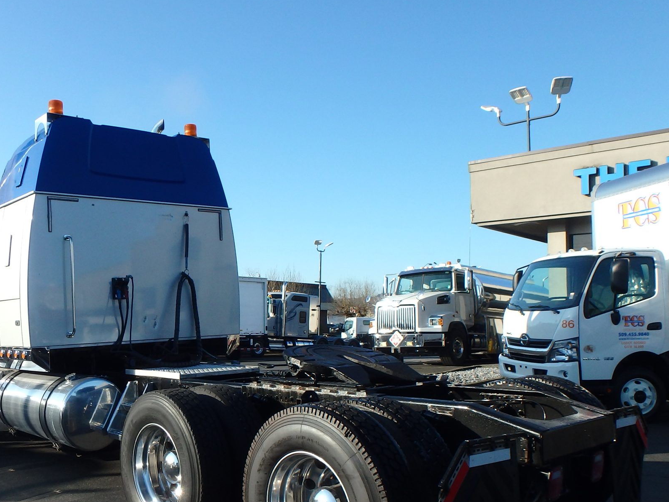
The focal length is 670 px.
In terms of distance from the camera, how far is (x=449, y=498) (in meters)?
2.90

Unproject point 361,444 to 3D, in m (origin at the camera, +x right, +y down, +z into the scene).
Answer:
(0.13, 0.92, 3.16)

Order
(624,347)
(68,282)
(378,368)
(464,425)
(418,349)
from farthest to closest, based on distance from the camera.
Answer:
(418,349) → (624,347) → (68,282) → (378,368) → (464,425)

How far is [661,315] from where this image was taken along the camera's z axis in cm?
968

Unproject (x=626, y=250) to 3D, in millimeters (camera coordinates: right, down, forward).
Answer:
(3983, 23, 9810)

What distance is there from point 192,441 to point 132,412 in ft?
2.99

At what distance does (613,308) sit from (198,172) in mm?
5973

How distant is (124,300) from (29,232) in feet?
3.64

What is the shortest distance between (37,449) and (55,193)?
3360 millimetres

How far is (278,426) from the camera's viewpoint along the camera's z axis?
3.61 m

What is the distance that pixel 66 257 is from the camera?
6260 mm

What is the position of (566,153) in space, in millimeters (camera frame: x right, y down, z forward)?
(6228, -2593, 19360)

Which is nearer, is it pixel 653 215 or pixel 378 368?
pixel 378 368

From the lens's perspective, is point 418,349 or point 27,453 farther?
point 418,349

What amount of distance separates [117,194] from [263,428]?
3705mm

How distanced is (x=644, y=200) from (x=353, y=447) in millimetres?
8741

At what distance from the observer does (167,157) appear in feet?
23.4

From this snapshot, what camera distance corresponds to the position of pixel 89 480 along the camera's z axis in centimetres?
611

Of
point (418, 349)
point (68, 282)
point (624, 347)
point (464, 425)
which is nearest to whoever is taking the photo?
point (464, 425)

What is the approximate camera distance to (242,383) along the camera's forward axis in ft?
16.6

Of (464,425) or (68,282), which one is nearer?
(464,425)

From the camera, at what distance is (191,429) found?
4153 mm

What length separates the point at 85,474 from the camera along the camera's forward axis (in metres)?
6.34
